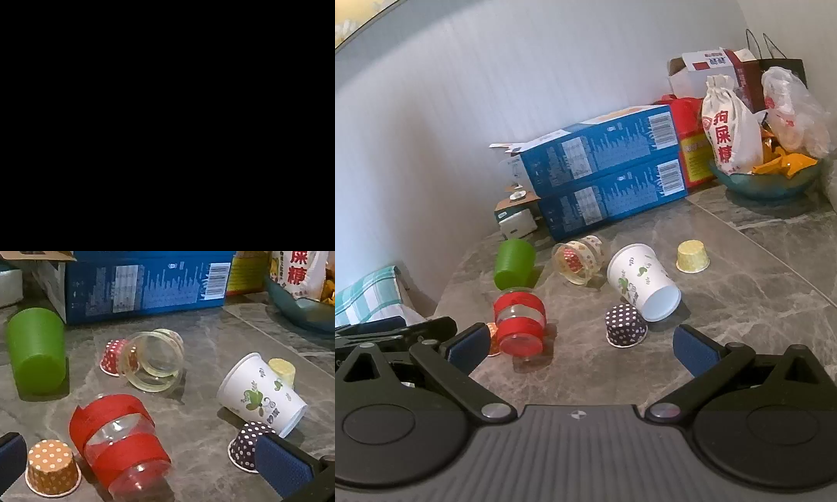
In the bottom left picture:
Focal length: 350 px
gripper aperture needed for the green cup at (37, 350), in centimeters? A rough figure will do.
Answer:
6 cm
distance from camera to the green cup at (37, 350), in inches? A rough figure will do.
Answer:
14 in
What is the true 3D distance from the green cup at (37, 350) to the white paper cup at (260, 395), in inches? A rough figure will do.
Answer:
9 in
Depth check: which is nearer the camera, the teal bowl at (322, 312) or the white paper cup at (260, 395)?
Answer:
the white paper cup
